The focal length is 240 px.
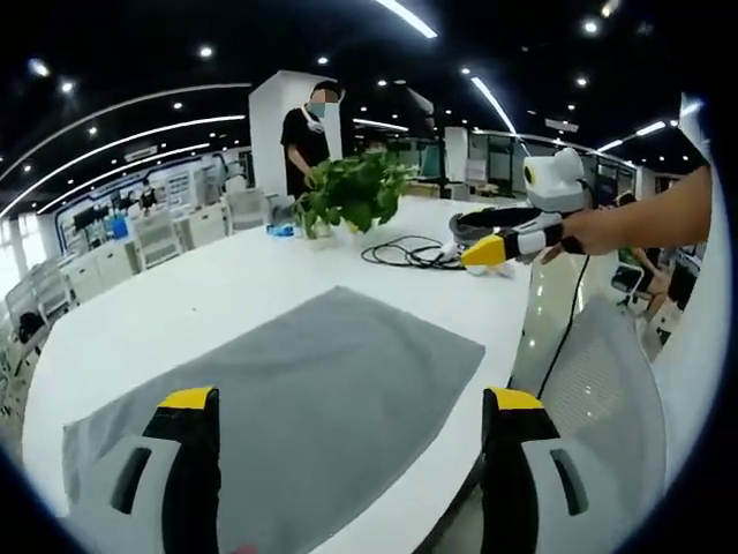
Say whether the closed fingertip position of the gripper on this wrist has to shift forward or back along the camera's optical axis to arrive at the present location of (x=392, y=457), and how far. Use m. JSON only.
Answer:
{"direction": "forward", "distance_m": 0.079}

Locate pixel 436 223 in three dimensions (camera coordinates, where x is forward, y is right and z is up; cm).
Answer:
(103.0, 32.3, 25.0)

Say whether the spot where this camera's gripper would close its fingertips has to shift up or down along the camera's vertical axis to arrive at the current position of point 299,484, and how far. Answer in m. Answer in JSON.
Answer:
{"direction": "down", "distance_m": 0.149}

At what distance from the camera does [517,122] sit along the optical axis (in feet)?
13.724

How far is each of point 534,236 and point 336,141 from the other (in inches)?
163.54

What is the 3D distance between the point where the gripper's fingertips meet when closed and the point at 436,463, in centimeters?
17.4

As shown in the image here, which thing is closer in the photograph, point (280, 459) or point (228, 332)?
point (280, 459)

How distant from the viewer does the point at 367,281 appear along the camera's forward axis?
1.843 ft

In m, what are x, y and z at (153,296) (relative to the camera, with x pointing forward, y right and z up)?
(0.520, -0.613, -0.047)

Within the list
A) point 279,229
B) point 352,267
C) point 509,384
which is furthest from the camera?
point 279,229

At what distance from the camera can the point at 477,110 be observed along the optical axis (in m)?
4.132

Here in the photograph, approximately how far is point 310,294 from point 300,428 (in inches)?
12.41

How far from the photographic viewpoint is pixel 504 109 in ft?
12.359

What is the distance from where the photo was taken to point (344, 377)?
312 millimetres

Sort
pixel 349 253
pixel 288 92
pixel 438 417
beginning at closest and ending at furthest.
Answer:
pixel 438 417 → pixel 349 253 → pixel 288 92

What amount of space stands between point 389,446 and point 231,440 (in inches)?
7.06

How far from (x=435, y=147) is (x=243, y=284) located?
66.45 inches

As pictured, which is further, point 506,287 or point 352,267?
point 352,267

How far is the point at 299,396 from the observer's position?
281 mm

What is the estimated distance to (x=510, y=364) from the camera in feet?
0.998

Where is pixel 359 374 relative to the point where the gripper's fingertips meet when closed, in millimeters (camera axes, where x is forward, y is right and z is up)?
(192, -3, -78)

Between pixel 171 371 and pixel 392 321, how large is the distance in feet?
1.307

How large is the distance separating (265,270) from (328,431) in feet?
1.665

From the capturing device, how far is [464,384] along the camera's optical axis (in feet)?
0.934

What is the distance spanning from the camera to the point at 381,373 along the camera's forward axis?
0.317m

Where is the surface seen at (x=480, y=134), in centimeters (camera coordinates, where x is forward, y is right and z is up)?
(487.4, 296.1, 367.7)

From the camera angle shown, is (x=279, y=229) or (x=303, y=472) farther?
(x=279, y=229)
